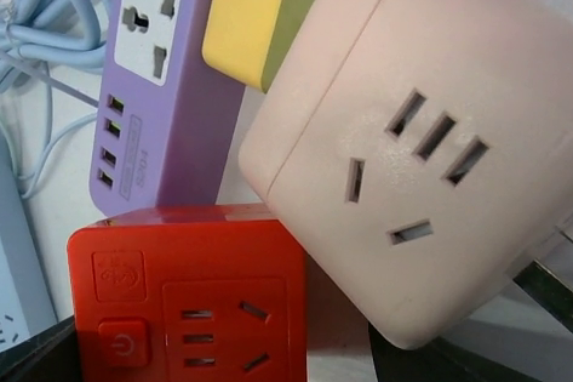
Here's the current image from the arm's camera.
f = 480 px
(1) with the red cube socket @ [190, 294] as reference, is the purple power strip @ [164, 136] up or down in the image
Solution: up
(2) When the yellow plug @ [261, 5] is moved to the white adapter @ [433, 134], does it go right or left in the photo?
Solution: right
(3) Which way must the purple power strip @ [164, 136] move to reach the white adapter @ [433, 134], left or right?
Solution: right
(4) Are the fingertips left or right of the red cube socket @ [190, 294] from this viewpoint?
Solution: right
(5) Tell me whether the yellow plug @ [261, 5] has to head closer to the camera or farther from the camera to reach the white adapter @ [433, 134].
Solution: closer
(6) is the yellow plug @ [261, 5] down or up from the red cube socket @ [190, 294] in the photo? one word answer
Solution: up
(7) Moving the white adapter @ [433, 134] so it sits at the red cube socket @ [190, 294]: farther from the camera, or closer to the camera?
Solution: farther
